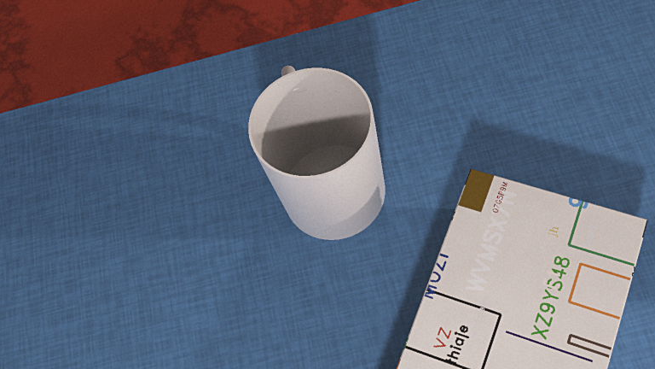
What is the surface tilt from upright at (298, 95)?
1 deg
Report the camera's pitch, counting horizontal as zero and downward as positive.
63 deg
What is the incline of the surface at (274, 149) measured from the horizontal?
89 deg
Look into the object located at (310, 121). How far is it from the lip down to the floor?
10.2 centimeters
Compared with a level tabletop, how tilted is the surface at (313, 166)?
0 deg
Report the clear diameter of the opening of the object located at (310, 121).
7.8 centimeters
